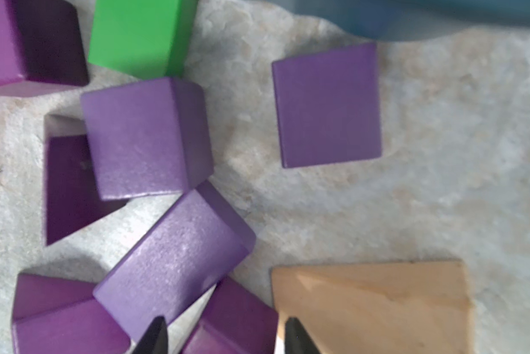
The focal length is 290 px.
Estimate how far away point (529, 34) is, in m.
0.079
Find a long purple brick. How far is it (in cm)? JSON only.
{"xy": [201, 239], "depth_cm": 9.4}
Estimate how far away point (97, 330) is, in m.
0.115
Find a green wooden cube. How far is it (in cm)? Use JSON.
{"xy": [146, 1], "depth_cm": 8.7}
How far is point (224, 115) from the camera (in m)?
0.097
